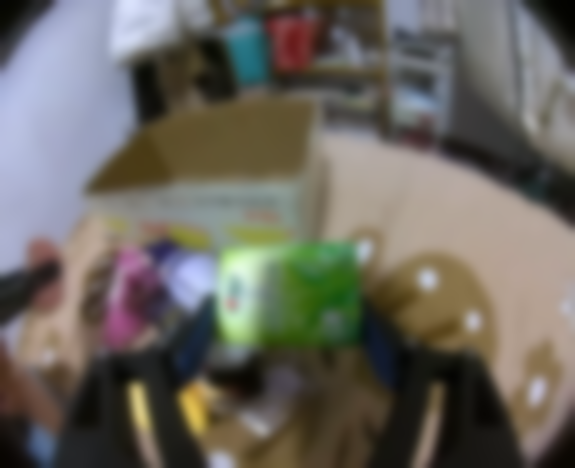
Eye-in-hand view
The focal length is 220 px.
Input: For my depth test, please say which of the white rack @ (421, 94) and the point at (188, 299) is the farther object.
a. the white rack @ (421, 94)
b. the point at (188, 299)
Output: a
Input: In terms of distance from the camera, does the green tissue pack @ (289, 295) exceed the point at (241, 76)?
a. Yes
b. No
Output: b
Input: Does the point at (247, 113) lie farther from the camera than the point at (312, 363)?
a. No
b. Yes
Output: b
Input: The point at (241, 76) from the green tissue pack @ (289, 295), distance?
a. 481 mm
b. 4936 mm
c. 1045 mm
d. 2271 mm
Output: c
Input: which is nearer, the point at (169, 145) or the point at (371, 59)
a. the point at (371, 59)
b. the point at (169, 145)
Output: b
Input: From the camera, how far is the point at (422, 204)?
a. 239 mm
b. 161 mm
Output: a
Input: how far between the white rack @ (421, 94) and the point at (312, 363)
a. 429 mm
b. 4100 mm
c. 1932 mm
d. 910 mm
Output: d
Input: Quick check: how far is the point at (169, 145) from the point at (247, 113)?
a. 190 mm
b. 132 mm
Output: b
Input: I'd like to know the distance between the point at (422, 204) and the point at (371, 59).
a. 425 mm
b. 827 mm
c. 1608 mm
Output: b
